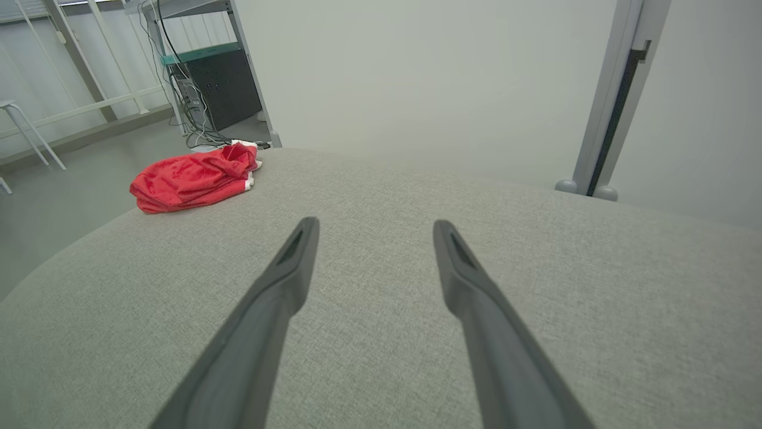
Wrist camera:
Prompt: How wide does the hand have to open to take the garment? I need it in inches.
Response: Around 3.2 inches

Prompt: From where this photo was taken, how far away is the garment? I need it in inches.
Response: Around 16.0 inches

